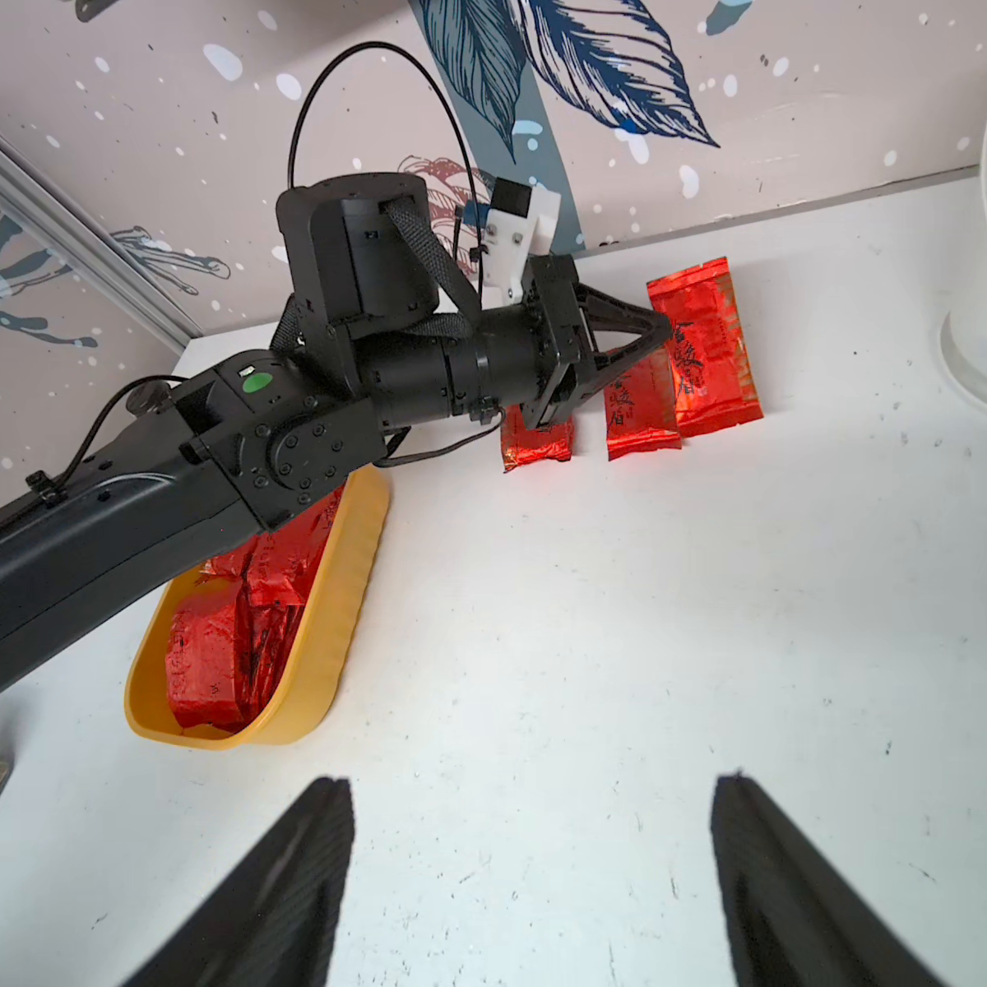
Question: What lateral correction lines the TCP up with the shallow yellow-orange plastic storage box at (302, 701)?
Answer: Left by 0.158 m.

Question: camera to the shallow yellow-orange plastic storage box distance pls
Answer: 0.386 m.

